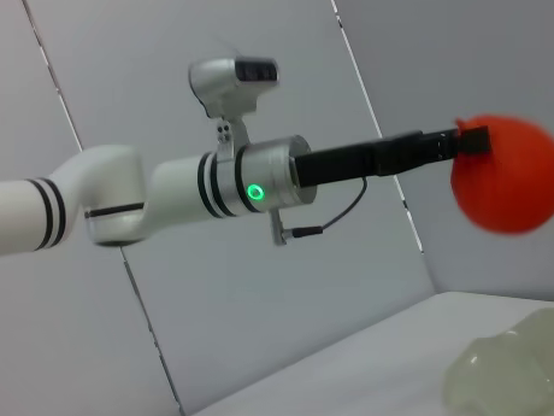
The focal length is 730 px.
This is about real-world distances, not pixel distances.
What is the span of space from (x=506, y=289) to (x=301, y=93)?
0.388 meters

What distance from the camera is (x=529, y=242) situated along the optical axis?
885 millimetres

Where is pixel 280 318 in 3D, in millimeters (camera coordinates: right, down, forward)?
(4, 153, 1010)

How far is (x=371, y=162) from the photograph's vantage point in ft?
1.767

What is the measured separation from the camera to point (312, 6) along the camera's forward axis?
41.42 inches

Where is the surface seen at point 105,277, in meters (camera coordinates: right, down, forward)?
(-0.215, 0.087, 0.924)

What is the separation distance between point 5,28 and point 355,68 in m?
0.482

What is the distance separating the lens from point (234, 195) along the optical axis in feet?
1.902

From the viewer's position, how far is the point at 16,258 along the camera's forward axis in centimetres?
88.6

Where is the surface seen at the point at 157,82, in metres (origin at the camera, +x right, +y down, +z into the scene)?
(-0.158, -0.165, 0.960)

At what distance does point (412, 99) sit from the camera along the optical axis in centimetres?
98.7

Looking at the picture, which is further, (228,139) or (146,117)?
(146,117)

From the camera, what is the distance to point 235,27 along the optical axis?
1.006 metres

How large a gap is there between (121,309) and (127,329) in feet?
0.088

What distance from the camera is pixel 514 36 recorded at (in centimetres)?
79.2

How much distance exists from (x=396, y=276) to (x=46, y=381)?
50.1 centimetres

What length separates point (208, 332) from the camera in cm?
97.1

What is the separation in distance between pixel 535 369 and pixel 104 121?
0.594m

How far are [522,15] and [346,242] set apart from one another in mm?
413

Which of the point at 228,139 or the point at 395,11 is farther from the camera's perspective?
the point at 395,11
